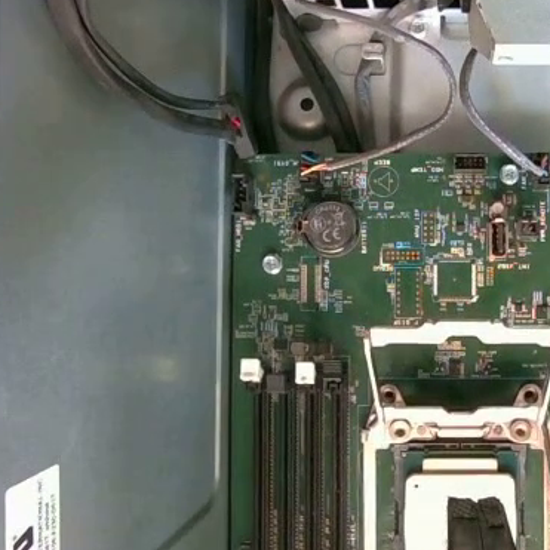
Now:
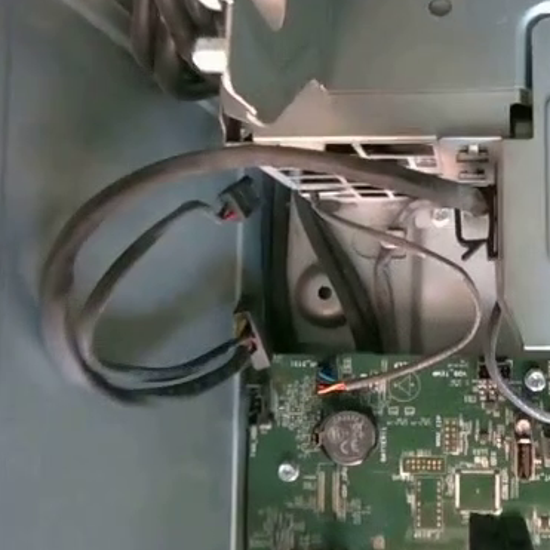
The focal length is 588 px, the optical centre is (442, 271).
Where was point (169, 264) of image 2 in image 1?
[158, 8]
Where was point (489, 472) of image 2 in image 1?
[466, 261]
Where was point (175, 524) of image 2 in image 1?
[165, 266]
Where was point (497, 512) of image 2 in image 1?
[473, 299]
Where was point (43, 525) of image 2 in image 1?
[45, 162]
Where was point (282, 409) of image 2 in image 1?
[266, 206]
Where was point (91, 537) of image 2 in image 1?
[87, 210]
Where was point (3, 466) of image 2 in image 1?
[8, 77]
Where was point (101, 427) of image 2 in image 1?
[96, 115]
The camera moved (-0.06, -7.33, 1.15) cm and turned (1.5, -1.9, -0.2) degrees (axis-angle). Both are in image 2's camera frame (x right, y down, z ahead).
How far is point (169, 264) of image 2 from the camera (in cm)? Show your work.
Same point in image 1: (158, 8)
Lens distortion: small
Corrected for the turn = (158, 8) rotated by (-1.5, 1.9, 0.2) degrees = (186, 29)
Disparity in y = 29 - 264 = -235 px
Pixels from centre = 29 - 271 = -242 px
Depth = (focal length * move down - pixels from centre * move ahead) / disparity = (588 * (-7.33) - (-242) * 1.15) / (-235) = (-4310.04 - (-278.3)) / (-235) = -4031.74 / (-235) = 17.2 cm
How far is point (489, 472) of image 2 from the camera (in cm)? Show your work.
Same point in image 1: (466, 261)
Lens distortion: small
Corrected for the turn = (466, 261) rotated by (-1.5, 1.9, 0.2) degrees = (486, 277)
Disparity in y = 277 - 472 = -195 px
Pixels from centre = 277 - 271 = 6 px
Depth = (focal length * move down - pixels from centre * move ahead) / disparity = (588 * (-7.33) - 6 * 1.15) / (-195) = (-4310.04 - 6.9) / (-195) = -4316.94 / (-195) = 22.1 cm
